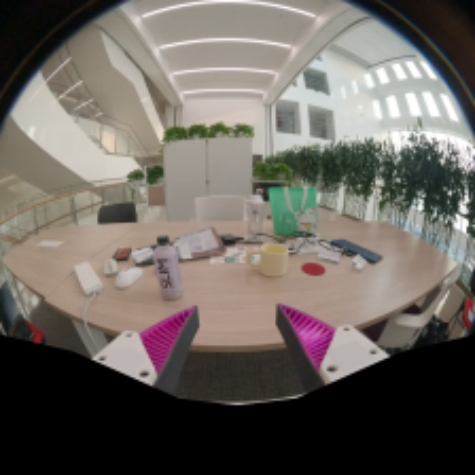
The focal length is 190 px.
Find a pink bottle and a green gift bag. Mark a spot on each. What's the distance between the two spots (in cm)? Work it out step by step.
Pink bottle: pixel (164, 270), depth: about 42.4 cm
Green gift bag: pixel (285, 210), depth: about 94.4 cm
Gap in the image plane: about 47.7 cm
Depth gap = 94.4 - 42.4 = 52.0 cm
Straight-line distance = sqrt(gap in the image plane^2 + depth gap^2) = sqrt(47.7^2 + 52.0^2) = 70.6 cm
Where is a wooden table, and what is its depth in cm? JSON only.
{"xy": [213, 302], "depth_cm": 46.2}
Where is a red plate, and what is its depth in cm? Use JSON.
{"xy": [317, 268], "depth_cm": 63.1}
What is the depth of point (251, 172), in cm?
317.0
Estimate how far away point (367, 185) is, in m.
2.289
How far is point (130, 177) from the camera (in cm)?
302.2
